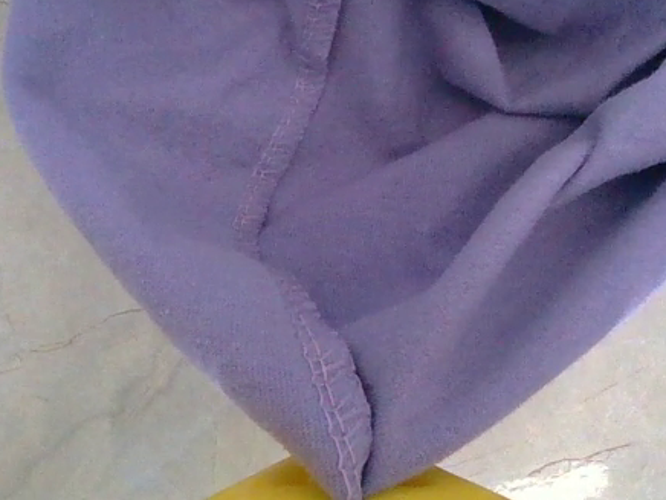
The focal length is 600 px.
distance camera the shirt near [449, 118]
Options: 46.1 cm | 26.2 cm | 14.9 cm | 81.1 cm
14.9 cm

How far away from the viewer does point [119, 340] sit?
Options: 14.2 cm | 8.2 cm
14.2 cm

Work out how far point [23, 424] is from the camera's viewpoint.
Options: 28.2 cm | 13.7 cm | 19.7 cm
13.7 cm

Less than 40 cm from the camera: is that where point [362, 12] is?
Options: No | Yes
Yes

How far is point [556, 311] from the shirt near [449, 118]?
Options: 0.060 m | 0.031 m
0.060 m

